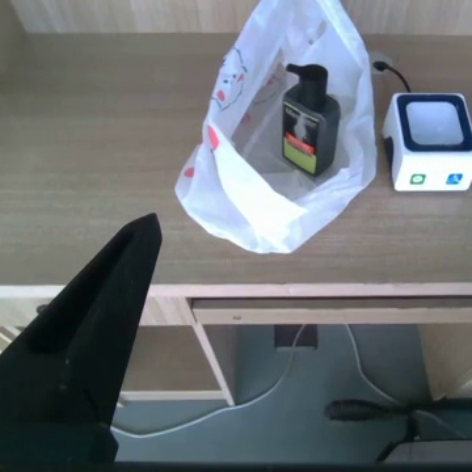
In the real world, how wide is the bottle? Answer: 6.1 cm wide.
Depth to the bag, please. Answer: Estimated at 40.4 cm.
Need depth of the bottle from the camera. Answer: 44.5 cm from the camera.
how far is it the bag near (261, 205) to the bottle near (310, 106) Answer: roughly 12.2 cm
